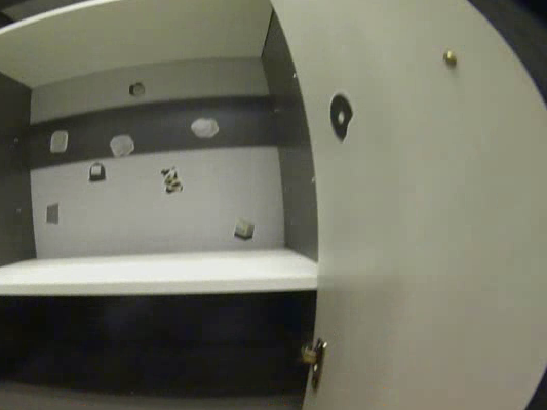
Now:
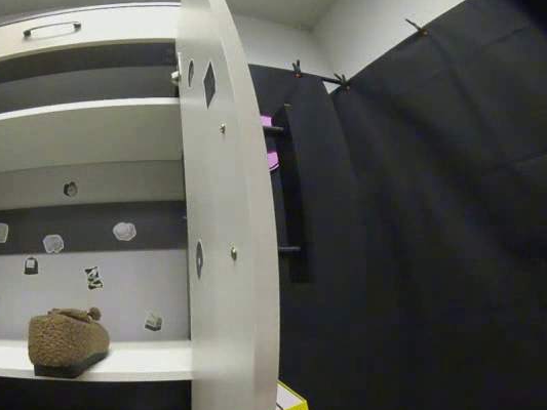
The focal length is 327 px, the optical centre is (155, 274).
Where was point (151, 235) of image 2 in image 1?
[235, 131]
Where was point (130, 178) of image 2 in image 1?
[205, 76]
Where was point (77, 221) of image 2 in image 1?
[148, 121]
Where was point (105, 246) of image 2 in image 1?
[183, 145]
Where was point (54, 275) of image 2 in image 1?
[125, 180]
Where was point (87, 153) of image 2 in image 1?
[153, 49]
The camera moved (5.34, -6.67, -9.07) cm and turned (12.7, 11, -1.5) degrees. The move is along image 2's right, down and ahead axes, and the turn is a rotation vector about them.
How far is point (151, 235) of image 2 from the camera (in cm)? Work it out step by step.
Match in image 1: (235, 131)
Lens distortion: too large to triangulate
Depth ≈ 71.8 cm
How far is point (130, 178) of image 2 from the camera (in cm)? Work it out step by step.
Match in image 1: (205, 76)
Lens distortion: too large to triangulate
Depth ≈ 72.5 cm
